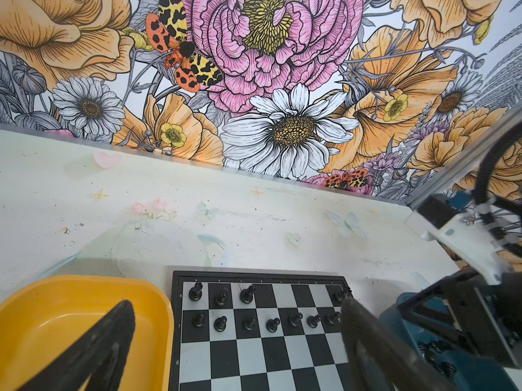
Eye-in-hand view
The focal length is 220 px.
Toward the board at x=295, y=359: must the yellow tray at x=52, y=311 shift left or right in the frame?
right

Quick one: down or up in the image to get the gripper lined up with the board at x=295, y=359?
down

